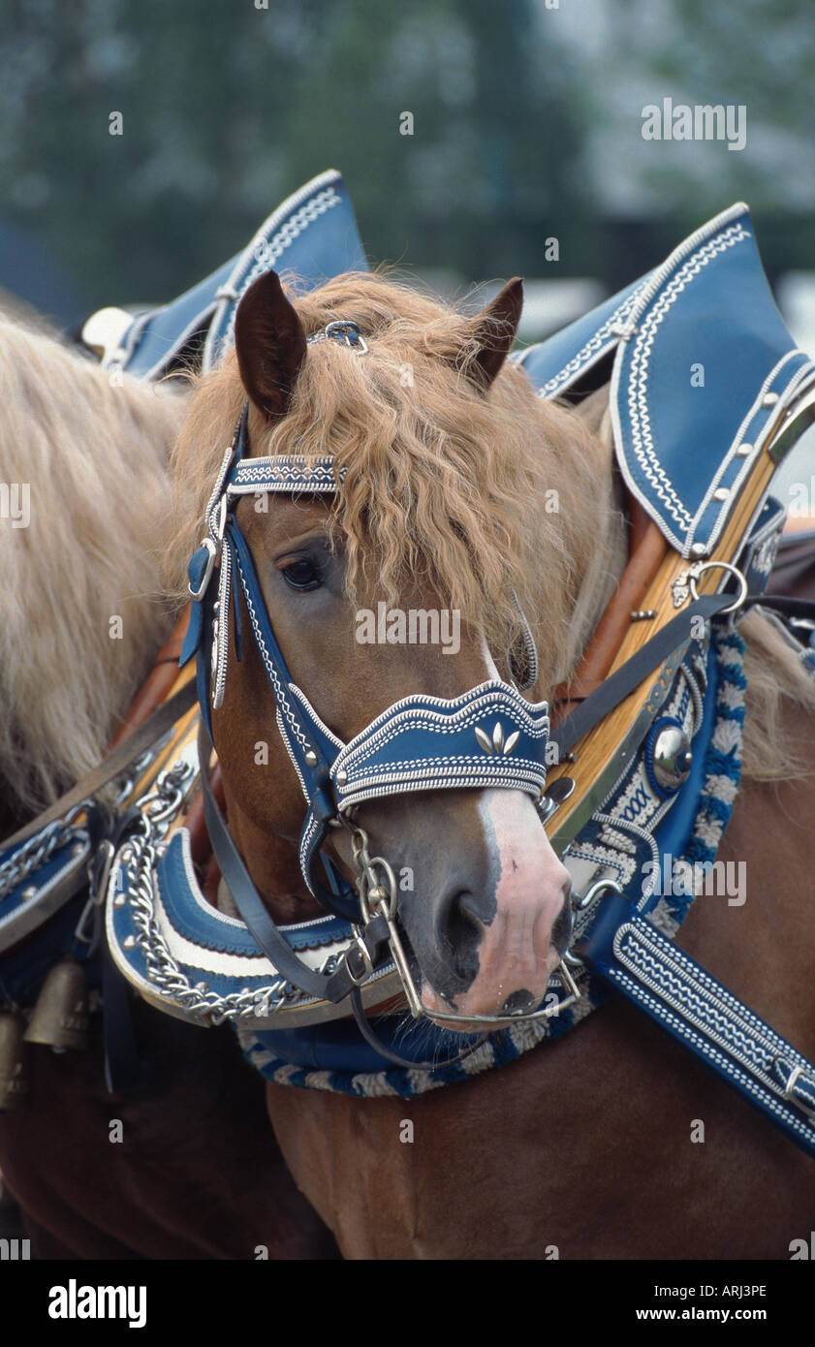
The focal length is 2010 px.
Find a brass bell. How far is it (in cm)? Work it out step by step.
Pixel: (61, 1009)
Opposite edges: (55, 1047), (69, 959)
Apparent size = √((69 − 55)² + (1047 − 959)²) = 89 px
True size ≈ 8.5 cm
Depth = focal length × true size ÷ apparent size = 2010 × 8.5 ÷ 89 = 192.0 cm
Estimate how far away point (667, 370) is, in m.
1.86
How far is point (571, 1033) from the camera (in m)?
1.67
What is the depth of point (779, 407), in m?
1.81
